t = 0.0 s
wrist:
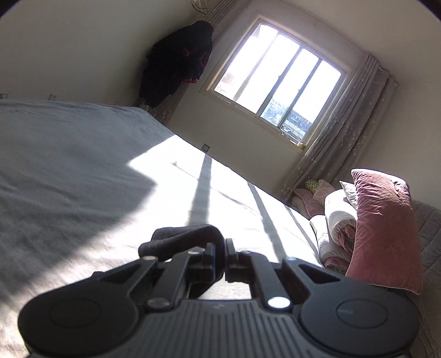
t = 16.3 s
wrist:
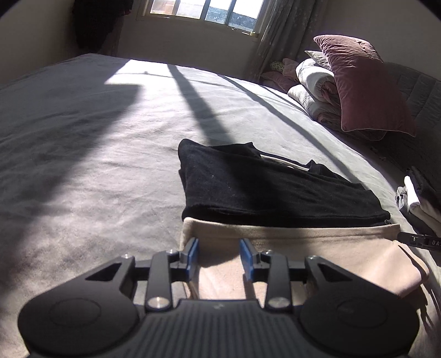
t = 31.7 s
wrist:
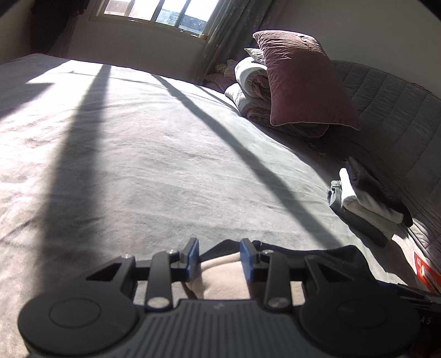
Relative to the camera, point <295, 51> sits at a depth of 72 cm.
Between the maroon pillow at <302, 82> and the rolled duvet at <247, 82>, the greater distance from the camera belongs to the rolled duvet.
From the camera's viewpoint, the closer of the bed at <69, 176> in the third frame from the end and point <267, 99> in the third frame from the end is the bed at <69, 176> in the third frame from the end.
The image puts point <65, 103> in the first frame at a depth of 71 cm.
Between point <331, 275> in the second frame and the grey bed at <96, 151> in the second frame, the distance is 28 cm.
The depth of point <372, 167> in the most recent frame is 75 cm.
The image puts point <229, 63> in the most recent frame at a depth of 167 cm.
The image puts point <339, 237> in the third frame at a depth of 32 cm.
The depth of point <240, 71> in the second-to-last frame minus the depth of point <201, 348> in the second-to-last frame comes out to 209 cm.
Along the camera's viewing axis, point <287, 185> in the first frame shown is 221 cm out.
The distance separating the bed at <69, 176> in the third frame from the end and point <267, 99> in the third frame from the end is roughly 241 cm.
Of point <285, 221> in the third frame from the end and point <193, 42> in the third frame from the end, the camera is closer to point <285, 221> in the third frame from the end.
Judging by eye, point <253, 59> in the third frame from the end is 219 cm from the camera.
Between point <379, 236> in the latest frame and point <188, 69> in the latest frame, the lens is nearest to point <379, 236> in the latest frame.
